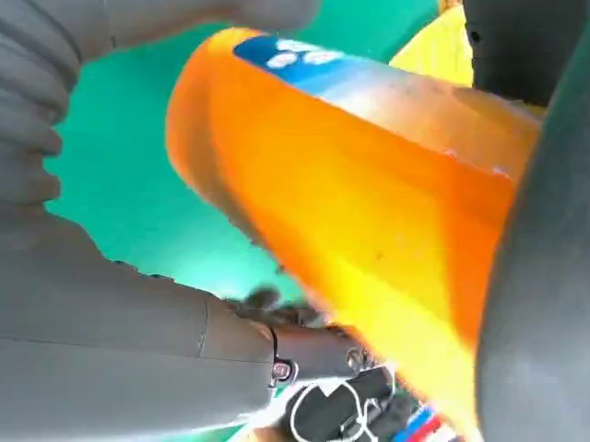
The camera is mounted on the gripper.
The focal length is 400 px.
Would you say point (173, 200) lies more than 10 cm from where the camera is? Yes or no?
yes
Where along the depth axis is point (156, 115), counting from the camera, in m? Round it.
It's 0.28 m away.
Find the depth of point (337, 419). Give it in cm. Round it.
Somewhere near 73 cm.
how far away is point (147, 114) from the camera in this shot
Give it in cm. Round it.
Close to 28 cm.
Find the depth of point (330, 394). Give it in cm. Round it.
Looks like 75 cm.
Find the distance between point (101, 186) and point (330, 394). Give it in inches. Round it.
Around 24 in, point to point.
